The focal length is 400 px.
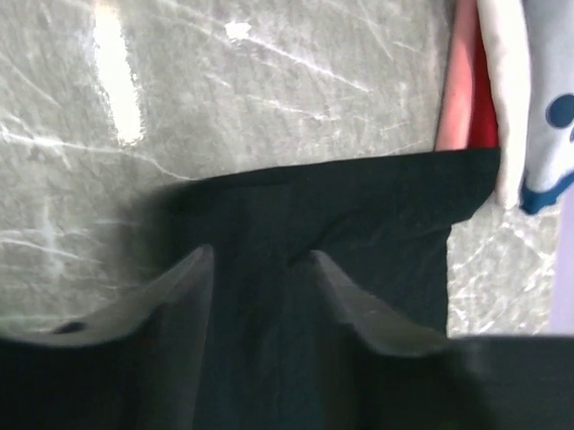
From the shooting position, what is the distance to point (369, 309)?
9.1 centimetres

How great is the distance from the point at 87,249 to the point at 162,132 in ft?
0.289

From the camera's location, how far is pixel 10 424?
0.147 feet

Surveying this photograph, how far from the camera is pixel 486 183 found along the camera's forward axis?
40.5cm

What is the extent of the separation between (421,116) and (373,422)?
368 mm

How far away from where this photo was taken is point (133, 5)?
23.0cm

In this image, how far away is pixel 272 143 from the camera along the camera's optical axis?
302mm

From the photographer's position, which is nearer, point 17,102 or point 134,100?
point 17,102

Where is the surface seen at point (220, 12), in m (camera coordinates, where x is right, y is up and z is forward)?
(-0.044, 0.135, 0.259)

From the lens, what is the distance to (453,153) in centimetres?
39.1

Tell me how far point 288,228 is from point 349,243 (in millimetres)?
67

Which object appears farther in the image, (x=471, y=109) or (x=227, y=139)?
(x=471, y=109)

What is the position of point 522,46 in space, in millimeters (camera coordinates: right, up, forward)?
(198, 141, 332)

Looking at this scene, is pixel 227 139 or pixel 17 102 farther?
pixel 227 139

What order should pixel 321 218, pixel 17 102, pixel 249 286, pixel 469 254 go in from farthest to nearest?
pixel 469 254, pixel 321 218, pixel 249 286, pixel 17 102

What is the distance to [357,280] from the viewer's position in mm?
380

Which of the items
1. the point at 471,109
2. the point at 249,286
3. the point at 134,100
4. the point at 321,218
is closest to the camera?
the point at 134,100

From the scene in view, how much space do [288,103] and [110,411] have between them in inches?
10.51

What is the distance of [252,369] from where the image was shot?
0.328 meters

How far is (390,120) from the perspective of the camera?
36.5 cm

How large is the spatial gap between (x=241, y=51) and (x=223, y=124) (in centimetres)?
5.2

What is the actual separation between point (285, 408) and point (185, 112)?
274mm

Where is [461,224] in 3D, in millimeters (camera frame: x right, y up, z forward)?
(202, -11, 463)
